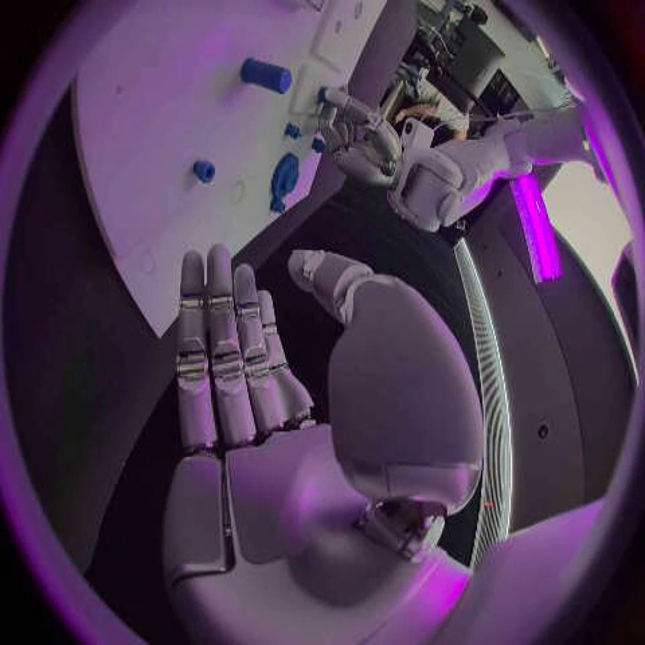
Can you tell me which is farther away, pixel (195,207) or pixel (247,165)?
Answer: pixel (247,165)
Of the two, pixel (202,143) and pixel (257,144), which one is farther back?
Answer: pixel (257,144)
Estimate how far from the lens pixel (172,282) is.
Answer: approx. 0.150 m
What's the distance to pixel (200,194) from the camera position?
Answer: approx. 0.127 m
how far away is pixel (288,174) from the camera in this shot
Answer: approx. 0.238 m
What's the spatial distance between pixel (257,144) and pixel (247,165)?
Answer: approx. 0.022 m
